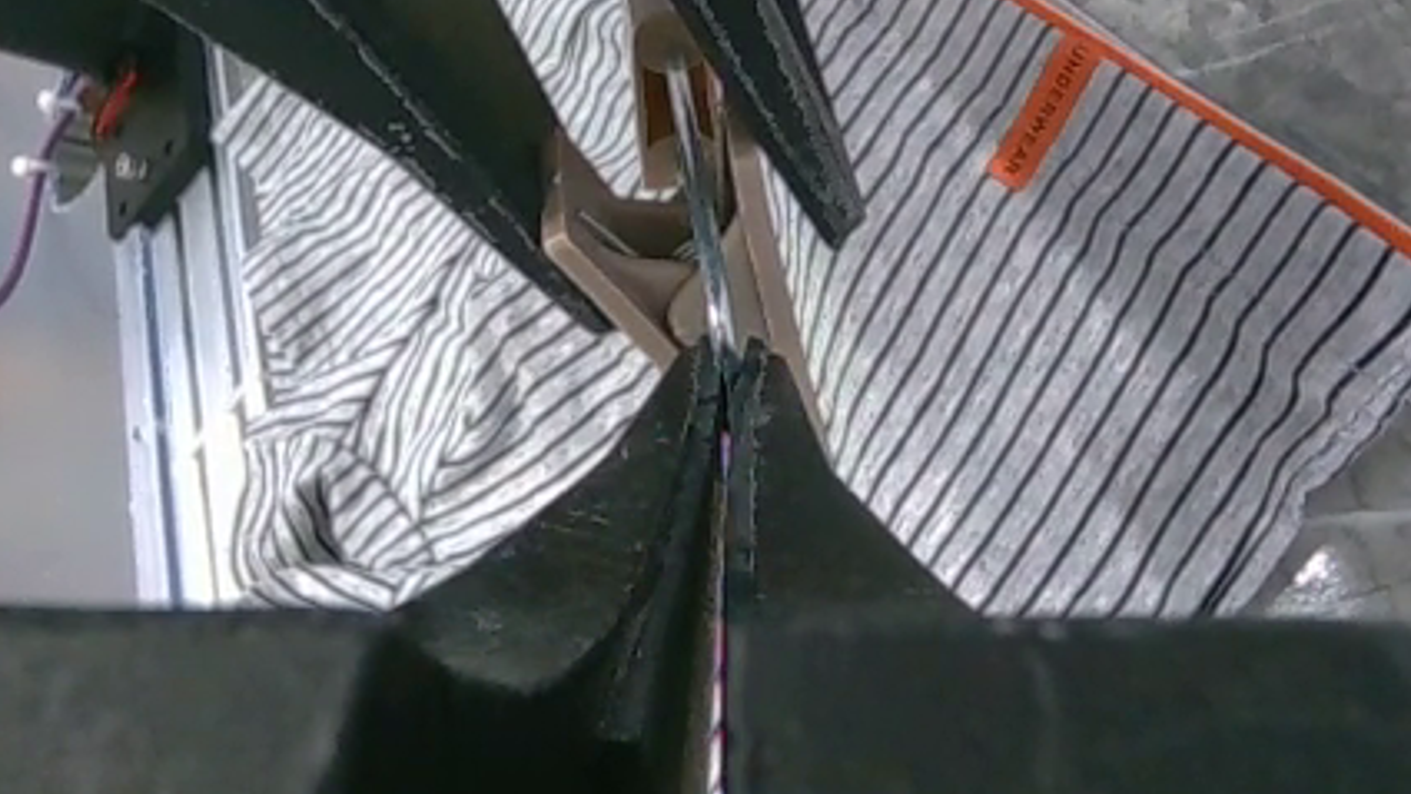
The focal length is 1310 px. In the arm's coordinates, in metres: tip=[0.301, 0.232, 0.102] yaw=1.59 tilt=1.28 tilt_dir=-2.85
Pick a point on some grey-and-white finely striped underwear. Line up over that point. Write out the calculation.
Grey-and-white finely striped underwear: pixel (1110, 327)
Going straight down, the gripper lands at: (1121, 457)
Error right in the picture ≈ -0.001 m
Error up in the picture ≈ 0.022 m
Picture right, in the arm's axes = (cos(yaw), sin(yaw)) = (cos(1.59), sin(1.59)) = (-0.019, 1.000)
Picture up, in the arm's axes = (-sin(yaw), cos(yaw)) = (-1.000, -0.019)
Move = error right × picture right + error up × picture up = -0.001 × (-0.019, 1.000) + 0.022 × (-1.000, -0.019) = (-0.022, -0.001) m
Goal = tip + move = (0.301, 0.232) + (-0.022, -0.001) = (0.279, 0.231) m
Distance to move = √((-0.022)² + (-0.001)²) = 0.022 m
Lined up before moving (within 0.02 m)? 0.022 ≥ 0.02, so no
